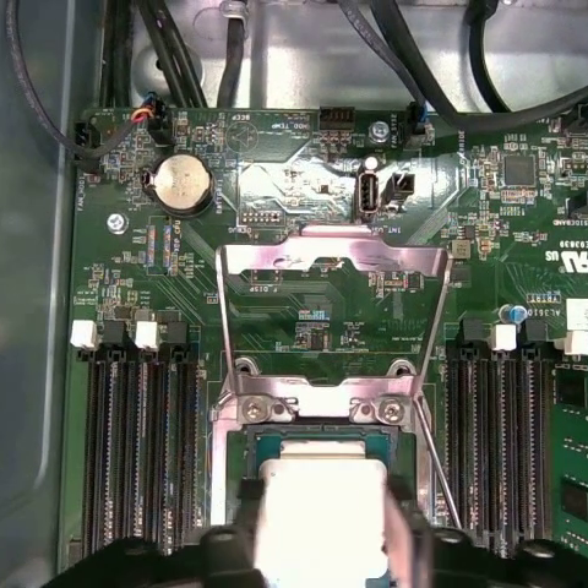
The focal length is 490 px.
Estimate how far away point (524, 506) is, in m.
0.163
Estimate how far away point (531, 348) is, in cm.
15.8
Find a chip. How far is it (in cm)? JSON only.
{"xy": [518, 165], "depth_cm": 17.8}
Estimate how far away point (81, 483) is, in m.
0.166
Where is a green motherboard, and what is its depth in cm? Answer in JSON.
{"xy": [562, 425], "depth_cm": 15.7}
